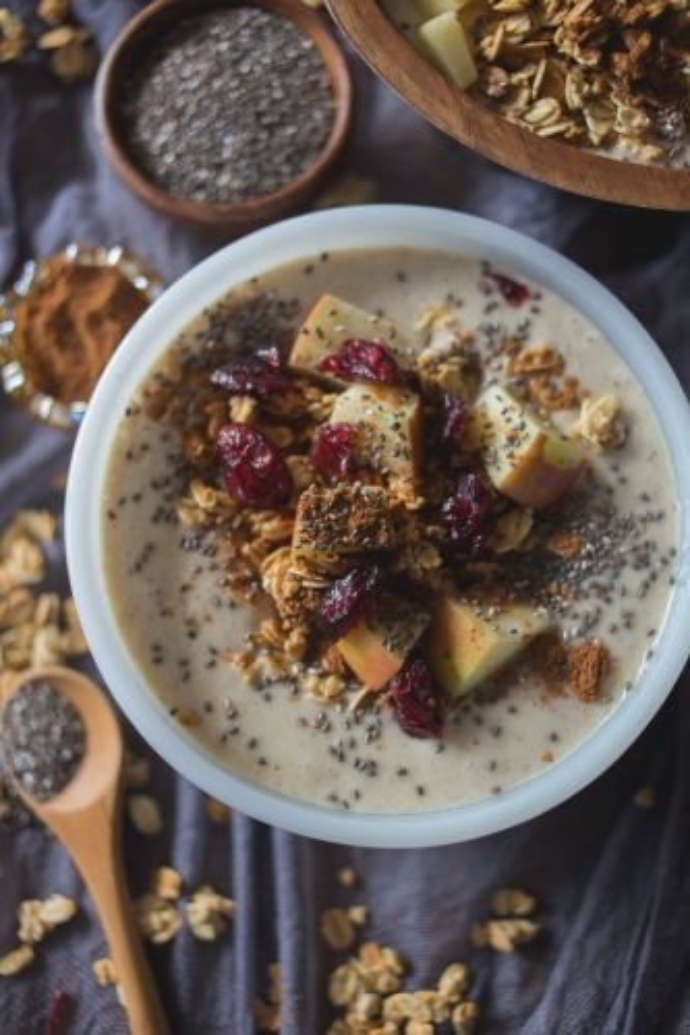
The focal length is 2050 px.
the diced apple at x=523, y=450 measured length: 1.0 inches
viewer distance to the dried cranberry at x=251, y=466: 16.6 inches
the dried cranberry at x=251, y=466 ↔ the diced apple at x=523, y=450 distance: 2.2 inches
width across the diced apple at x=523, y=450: 0.6 inches
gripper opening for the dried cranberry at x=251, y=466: 0.5 inches
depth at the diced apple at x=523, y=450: 16.4 inches
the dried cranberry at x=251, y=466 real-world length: 0.7 inches
